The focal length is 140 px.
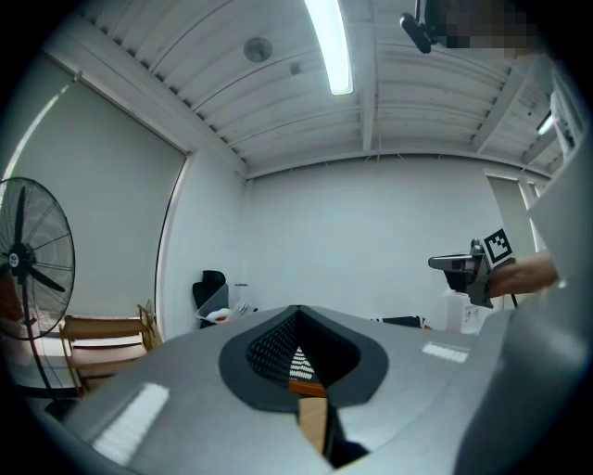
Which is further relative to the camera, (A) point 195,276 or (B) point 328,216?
(B) point 328,216

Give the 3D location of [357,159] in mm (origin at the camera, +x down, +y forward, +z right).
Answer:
(-1169, 1846, 871)

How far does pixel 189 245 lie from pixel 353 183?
85.64 inches

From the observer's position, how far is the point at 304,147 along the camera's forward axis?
6.094 ft

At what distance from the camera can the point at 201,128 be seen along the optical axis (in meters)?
1.265

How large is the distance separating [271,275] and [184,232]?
117.5 cm

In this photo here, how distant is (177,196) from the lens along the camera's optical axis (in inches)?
48.45

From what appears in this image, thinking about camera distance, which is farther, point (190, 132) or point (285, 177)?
point (285, 177)

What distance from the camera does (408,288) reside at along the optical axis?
128.4 cm

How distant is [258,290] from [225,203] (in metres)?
1.338

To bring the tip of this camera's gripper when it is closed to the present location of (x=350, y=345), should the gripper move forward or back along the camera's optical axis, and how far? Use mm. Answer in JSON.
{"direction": "back", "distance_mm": 50}

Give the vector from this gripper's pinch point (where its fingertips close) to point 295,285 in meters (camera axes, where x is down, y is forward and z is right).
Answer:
(0.554, 1.594, -0.056)

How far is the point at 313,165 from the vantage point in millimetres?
2045

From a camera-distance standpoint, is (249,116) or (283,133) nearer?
(249,116)

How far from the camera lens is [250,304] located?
1588mm

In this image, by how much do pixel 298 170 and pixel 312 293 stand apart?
1.833 meters

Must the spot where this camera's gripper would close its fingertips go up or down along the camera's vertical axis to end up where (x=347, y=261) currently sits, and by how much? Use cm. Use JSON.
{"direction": "down", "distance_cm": 22.9}

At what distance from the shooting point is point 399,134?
4.682 ft

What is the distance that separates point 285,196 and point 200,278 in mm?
1599

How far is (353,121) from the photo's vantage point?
1376 mm

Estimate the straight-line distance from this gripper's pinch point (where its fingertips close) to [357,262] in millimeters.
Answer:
1597

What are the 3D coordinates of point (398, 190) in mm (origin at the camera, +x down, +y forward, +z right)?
(-610, 1557, 1311)

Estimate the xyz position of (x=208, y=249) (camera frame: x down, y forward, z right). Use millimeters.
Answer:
(148, 1548, -1123)

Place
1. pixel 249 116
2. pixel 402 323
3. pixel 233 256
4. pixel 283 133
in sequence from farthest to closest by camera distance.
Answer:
1. pixel 233 256
2. pixel 283 133
3. pixel 249 116
4. pixel 402 323

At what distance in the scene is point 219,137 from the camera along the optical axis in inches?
61.47

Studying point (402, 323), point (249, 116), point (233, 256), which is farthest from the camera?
point (233, 256)

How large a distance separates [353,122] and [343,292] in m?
2.090
